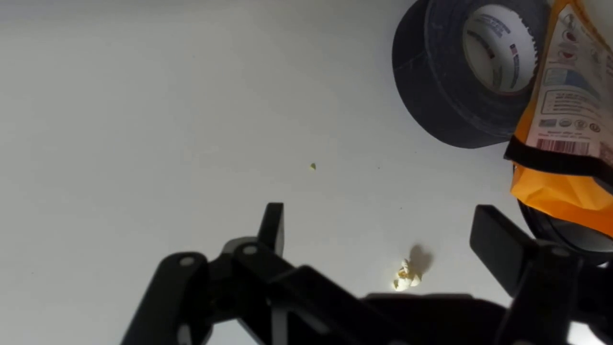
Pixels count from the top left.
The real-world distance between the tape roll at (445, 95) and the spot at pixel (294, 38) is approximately 130 millimeters.
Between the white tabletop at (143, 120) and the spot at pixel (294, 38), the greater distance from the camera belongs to the spot at pixel (294, 38).
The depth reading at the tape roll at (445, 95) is 276 millimeters.
